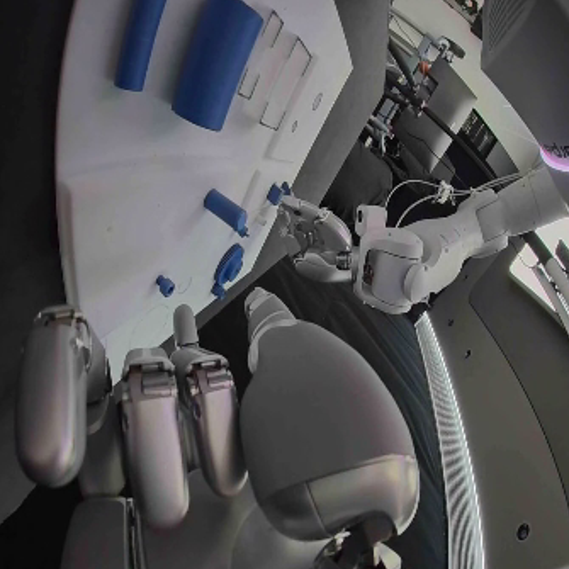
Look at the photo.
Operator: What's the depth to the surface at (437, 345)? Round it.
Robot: 2.24 m
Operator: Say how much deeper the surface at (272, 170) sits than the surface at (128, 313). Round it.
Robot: 0.14 m
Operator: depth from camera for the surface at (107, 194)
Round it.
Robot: 0.10 m
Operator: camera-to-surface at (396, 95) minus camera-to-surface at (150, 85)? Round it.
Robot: 0.66 m
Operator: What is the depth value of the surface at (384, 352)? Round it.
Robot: 1.75 m
